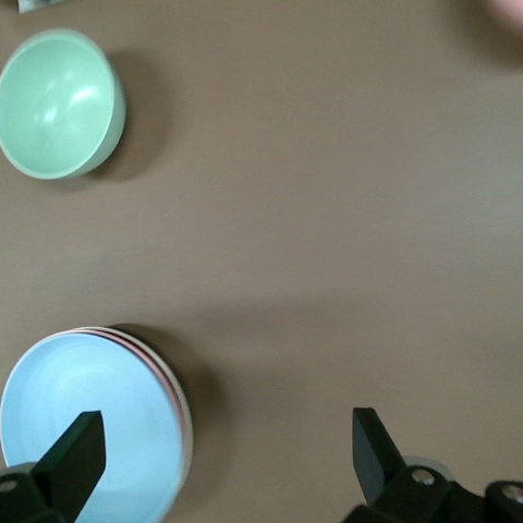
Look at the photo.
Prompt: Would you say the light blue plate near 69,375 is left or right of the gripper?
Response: left

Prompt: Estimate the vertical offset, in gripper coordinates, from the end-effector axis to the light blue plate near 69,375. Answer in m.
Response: 0.075 m down

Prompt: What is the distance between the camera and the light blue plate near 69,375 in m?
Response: 0.401 m

